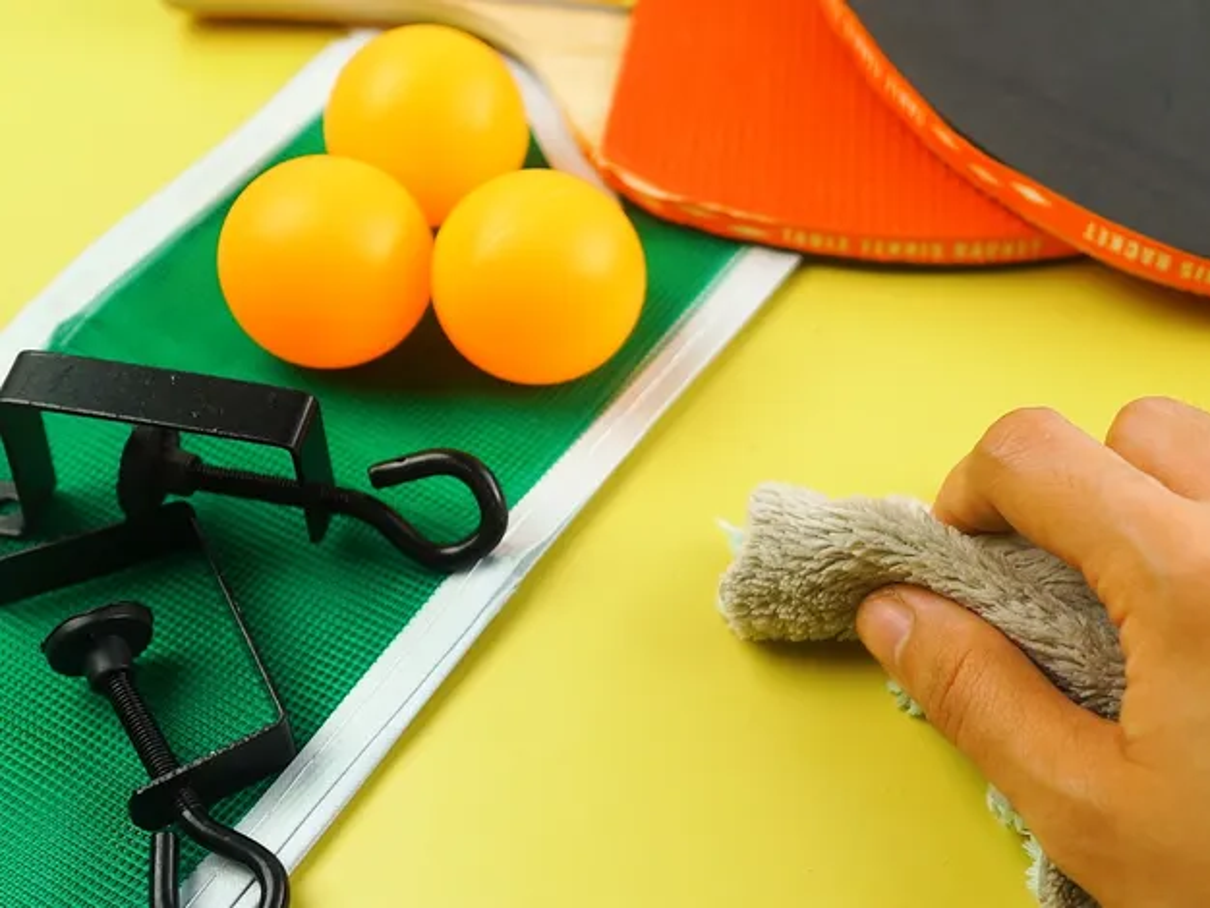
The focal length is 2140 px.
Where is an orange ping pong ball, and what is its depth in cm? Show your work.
Location: (325, 261)
Edges: (232, 205), (418, 319)
Span in pixels = √((418 − 232)² + (319 − 205)²) = 218 px
Physical span ≈ 4.0 cm
Depth = focal length × physical span / span in pixels = 2140 × 4.0 / 218 = 39.3 cm
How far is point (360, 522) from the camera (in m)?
0.396
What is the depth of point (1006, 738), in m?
0.328
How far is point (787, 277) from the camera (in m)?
0.446
